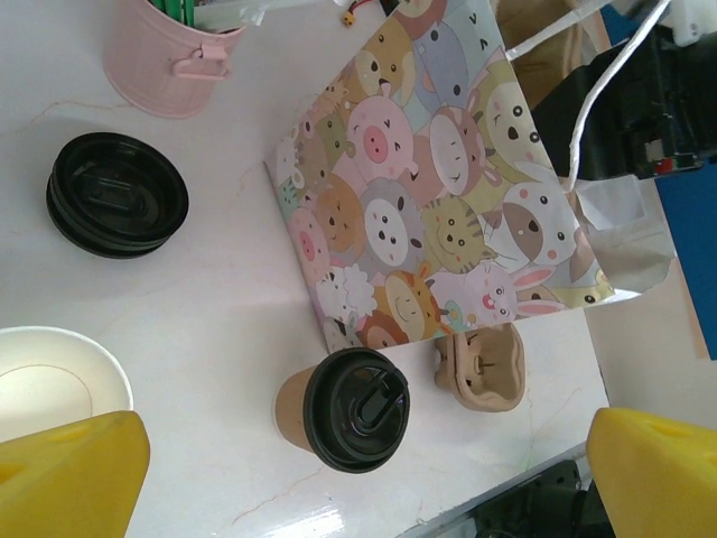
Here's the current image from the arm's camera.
If this photo were mirrored horizontally, on which side of the gripper would the pink cup appear, right or left? right
Which side of the pink cup do I put my fingers on to slide it closer to the gripper, left or right, in the camera view? left
